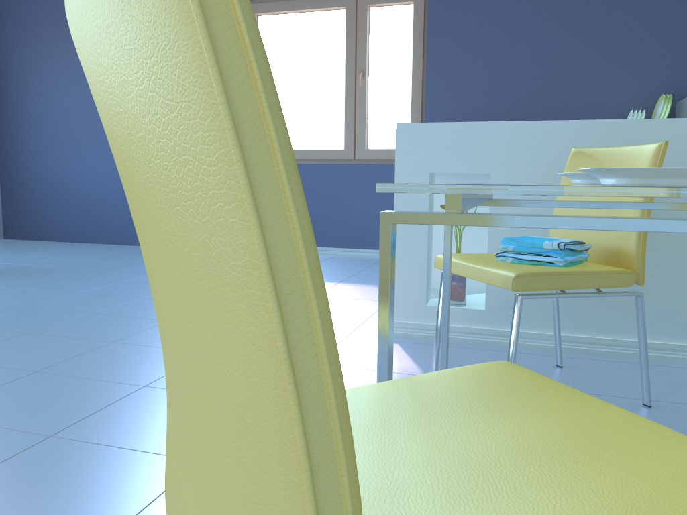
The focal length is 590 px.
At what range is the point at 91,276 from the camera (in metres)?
3.56

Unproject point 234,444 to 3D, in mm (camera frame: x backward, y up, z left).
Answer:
(-261, -82, 48)

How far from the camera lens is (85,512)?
1060mm

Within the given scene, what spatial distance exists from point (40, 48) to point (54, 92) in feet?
1.29

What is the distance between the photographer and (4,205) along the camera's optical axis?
5.55 metres

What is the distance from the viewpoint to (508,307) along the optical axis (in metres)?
2.14

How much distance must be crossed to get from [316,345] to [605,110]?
167 inches

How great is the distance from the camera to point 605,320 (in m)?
2.04

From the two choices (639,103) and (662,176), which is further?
(639,103)

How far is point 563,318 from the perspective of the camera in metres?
2.08

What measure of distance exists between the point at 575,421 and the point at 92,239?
17.6ft

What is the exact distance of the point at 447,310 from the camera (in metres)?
1.40

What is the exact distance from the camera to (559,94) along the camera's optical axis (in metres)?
4.02

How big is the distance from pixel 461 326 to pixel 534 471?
1.76m

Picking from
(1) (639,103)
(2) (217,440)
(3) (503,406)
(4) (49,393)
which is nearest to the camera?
(2) (217,440)

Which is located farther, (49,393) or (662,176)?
(49,393)

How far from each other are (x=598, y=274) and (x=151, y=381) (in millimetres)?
1262

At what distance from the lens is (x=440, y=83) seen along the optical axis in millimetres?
4245

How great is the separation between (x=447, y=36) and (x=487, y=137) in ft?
7.88

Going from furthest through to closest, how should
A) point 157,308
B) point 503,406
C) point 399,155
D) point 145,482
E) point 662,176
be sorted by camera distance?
point 399,155, point 145,482, point 662,176, point 503,406, point 157,308

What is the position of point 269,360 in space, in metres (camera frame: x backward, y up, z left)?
(-0.21, -0.04, 0.03)

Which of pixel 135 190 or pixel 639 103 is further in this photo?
pixel 639 103

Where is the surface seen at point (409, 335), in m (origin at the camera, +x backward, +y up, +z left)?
(-2.24, -0.29, -0.25)
